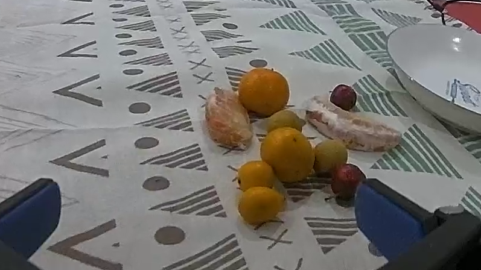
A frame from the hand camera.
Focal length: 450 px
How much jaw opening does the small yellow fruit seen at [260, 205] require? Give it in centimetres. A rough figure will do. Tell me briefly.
That'd be about 3 cm.

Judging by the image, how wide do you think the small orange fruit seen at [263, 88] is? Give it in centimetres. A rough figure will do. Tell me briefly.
About 4 cm across.

